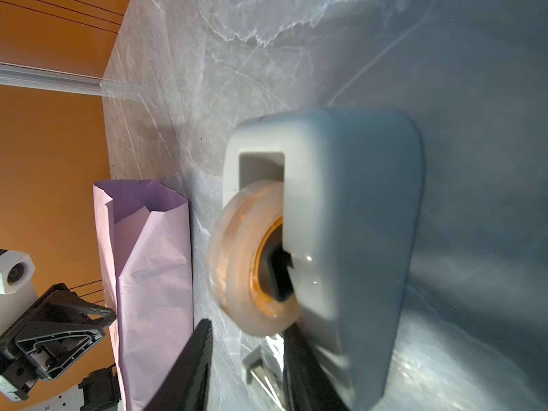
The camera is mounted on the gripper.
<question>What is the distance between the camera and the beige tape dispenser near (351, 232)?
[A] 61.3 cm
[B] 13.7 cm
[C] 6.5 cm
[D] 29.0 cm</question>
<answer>[C]</answer>
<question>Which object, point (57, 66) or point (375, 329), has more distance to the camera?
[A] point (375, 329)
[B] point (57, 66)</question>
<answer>[B]</answer>
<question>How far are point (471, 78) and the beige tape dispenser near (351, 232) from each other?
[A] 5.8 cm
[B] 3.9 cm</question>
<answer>[A]</answer>
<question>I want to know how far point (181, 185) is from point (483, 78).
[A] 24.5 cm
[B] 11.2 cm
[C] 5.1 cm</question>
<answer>[A]</answer>
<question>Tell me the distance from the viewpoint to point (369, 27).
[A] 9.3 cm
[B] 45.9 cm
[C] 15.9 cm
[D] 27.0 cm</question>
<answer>[A]</answer>
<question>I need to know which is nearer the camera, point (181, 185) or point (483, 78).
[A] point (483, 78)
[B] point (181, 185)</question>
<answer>[A]</answer>
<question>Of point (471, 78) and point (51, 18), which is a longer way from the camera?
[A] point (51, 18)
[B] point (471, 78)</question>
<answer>[A]</answer>
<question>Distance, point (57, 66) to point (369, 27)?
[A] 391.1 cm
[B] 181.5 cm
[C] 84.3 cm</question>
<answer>[C]</answer>
